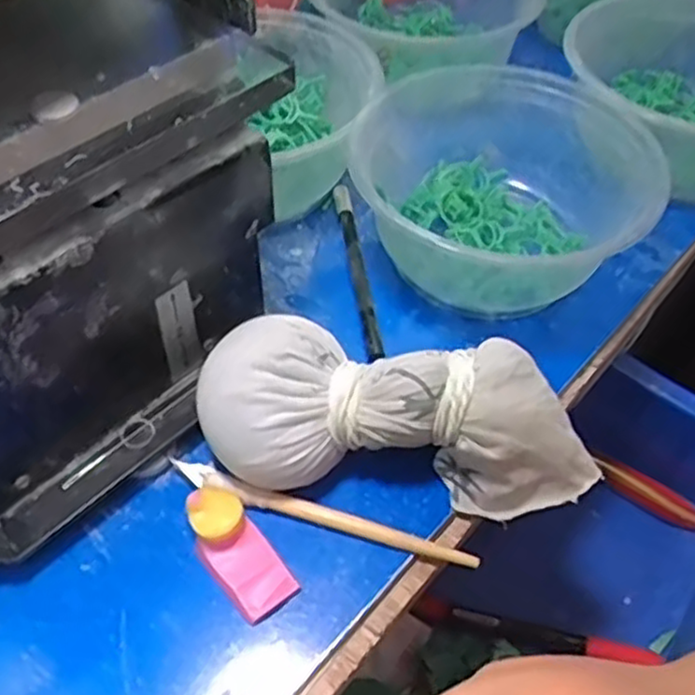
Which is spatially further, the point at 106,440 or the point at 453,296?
the point at 453,296

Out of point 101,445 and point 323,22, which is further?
point 323,22

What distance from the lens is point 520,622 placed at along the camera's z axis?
385 mm

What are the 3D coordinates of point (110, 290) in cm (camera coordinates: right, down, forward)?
(-7.4, -1.8, 23.2)

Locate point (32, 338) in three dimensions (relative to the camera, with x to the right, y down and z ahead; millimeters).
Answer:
(-93, -3, 218)

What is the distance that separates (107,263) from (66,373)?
4.4 cm

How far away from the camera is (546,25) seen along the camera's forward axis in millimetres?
495

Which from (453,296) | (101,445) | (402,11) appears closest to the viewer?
(101,445)

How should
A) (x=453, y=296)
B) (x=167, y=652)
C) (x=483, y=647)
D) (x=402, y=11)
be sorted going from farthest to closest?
1. (x=402, y=11)
2. (x=483, y=647)
3. (x=453, y=296)
4. (x=167, y=652)

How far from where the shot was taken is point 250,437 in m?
0.255

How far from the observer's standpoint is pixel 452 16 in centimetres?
47.6

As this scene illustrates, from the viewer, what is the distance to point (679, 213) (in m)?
0.392

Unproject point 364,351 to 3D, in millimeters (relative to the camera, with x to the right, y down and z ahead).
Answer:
(8, 2, 324)

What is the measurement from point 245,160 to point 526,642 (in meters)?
0.283

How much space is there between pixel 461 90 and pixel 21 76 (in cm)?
23.3

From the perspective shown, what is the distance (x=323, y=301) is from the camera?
34.5 centimetres

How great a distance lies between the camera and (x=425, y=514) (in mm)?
279

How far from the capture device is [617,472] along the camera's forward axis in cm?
43.1

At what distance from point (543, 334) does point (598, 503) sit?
151 millimetres

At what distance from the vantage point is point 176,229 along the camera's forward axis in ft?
0.785

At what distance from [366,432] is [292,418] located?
2.7 cm

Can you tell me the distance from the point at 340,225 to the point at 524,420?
0.156 metres

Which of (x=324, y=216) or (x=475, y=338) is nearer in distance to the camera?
(x=475, y=338)
